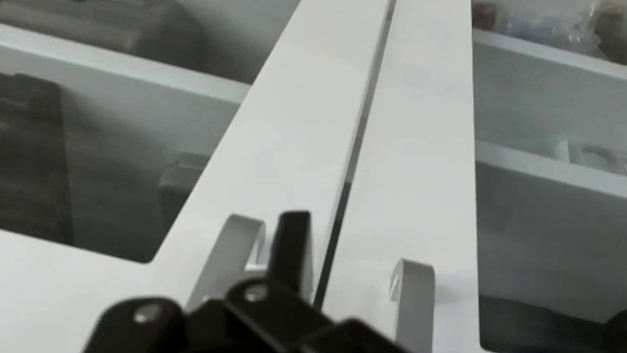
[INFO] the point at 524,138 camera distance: 62.9 cm.
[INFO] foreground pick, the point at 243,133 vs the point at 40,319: The point at 40,319.
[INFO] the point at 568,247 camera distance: 43.9 cm.
